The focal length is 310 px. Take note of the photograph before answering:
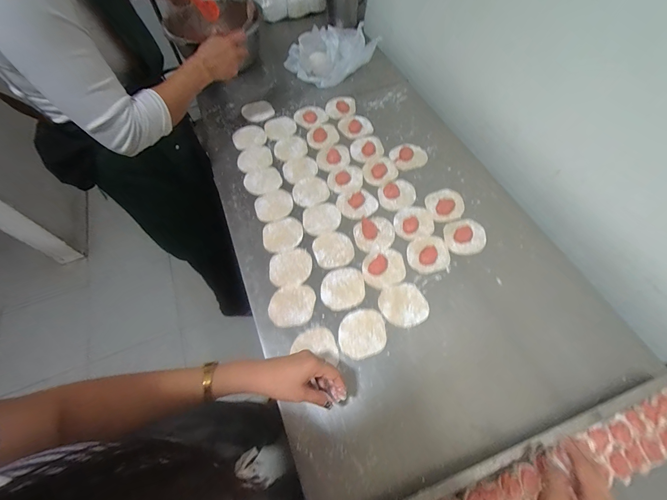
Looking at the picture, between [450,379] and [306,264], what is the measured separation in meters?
0.331

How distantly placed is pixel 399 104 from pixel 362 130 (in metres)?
0.149

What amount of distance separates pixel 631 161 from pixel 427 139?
0.397 metres

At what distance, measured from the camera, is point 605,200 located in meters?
0.581

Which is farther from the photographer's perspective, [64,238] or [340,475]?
[64,238]

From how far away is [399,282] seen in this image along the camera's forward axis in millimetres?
601

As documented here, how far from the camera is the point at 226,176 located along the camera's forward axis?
2.552ft

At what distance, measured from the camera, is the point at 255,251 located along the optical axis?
650mm

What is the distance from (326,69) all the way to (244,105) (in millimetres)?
259

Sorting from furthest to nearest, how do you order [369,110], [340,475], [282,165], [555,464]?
[369,110], [282,165], [340,475], [555,464]

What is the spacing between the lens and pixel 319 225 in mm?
677

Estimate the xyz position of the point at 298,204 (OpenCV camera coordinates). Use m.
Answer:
(-0.081, -0.104, 0.709)

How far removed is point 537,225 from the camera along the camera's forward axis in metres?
0.656

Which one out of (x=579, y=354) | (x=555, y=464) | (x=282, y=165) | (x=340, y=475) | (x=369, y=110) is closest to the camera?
(x=555, y=464)

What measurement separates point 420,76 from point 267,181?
0.552 m

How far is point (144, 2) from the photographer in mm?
922

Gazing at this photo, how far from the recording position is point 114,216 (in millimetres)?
1478

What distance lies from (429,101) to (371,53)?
267 mm

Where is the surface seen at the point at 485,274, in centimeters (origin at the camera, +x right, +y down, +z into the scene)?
(29.4, 4.7, 59.9)

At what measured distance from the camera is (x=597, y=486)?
1.065 feet

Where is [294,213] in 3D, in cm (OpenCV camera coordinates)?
(-8.9, -8.3, 69.7)

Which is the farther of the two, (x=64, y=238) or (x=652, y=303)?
(x=64, y=238)

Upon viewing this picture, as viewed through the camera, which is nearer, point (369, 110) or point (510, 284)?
point (510, 284)
